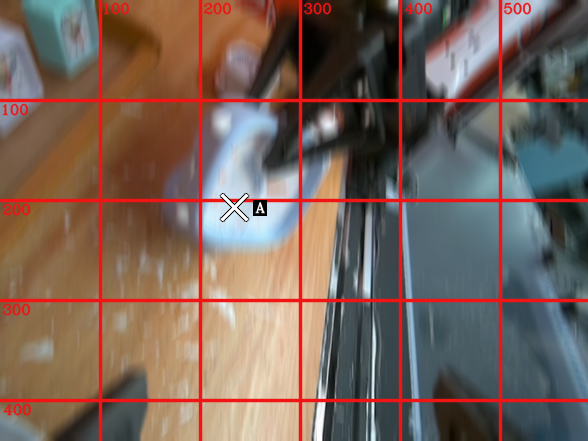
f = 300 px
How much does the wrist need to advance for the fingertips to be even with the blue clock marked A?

15.2 cm

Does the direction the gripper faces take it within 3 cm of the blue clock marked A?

nope

